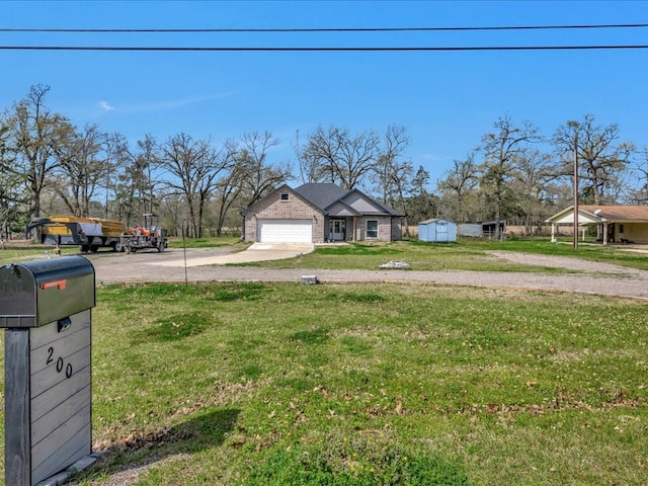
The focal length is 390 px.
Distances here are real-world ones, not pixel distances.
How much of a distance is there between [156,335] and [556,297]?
8.17m

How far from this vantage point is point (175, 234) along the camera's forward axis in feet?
155

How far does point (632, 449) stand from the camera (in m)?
2.74

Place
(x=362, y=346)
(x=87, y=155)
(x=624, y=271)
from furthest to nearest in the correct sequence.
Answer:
1. (x=87, y=155)
2. (x=624, y=271)
3. (x=362, y=346)

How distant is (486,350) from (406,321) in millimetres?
1601

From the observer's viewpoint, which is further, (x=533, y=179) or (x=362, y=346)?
(x=533, y=179)

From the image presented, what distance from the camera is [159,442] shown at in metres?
2.90

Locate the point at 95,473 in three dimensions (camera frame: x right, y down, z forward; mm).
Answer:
(-1433, 1445, 2469)

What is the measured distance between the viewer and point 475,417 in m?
3.22

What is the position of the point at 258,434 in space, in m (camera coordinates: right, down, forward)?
(-0.49, 1.45, 2.96)

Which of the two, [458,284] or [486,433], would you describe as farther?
[458,284]

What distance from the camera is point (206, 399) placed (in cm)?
364

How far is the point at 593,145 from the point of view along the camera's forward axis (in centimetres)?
4409

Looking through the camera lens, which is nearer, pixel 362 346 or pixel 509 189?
pixel 362 346

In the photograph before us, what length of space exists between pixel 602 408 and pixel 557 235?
59.0 metres

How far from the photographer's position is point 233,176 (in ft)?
156

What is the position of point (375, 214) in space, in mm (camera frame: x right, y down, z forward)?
(4480, -2528, 34469)

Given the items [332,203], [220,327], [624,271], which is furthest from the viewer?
[332,203]

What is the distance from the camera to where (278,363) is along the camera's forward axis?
4492 mm

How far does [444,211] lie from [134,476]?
56313mm

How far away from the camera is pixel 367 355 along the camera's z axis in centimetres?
473

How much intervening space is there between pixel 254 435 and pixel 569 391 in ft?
9.76

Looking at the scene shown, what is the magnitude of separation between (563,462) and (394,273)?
33.9 feet
